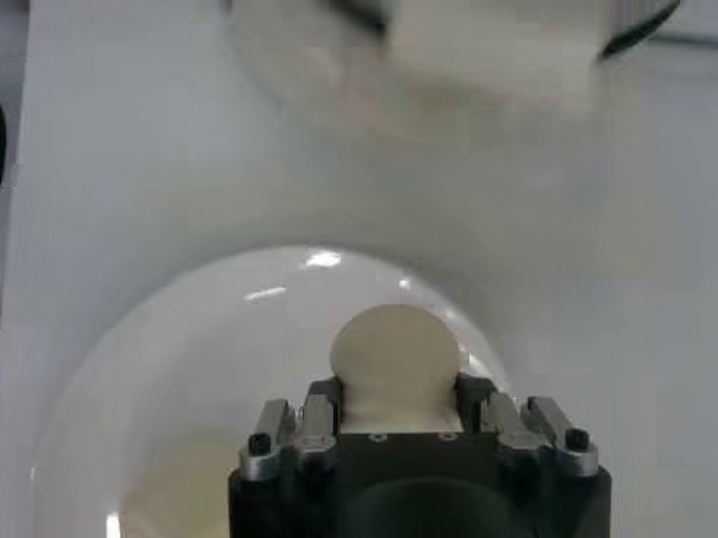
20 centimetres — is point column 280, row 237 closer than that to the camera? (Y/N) N.
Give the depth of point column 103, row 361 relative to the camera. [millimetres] 291 millimetres from the camera.
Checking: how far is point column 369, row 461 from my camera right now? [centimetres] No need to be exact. It's about 15 centimetres away.
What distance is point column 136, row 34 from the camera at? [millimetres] Looks like 341 millimetres.
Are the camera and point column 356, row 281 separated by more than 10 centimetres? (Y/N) Y.
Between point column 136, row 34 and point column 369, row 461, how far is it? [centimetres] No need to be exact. Close to 33 centimetres.
